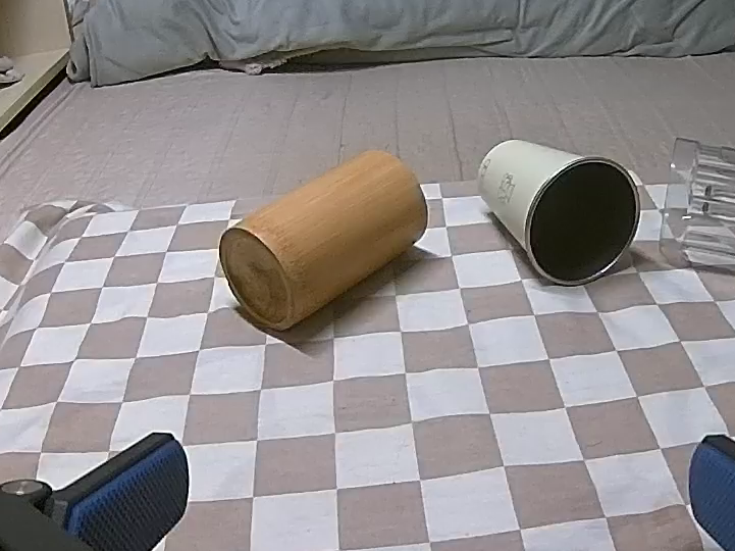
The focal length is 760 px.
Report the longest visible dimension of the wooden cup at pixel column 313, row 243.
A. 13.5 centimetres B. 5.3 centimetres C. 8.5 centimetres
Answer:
A
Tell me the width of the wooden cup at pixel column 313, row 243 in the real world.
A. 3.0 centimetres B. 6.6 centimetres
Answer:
B
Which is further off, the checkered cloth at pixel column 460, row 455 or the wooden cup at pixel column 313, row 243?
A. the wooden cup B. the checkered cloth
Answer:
A
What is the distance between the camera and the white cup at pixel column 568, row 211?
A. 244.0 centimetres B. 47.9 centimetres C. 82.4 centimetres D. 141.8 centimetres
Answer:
B
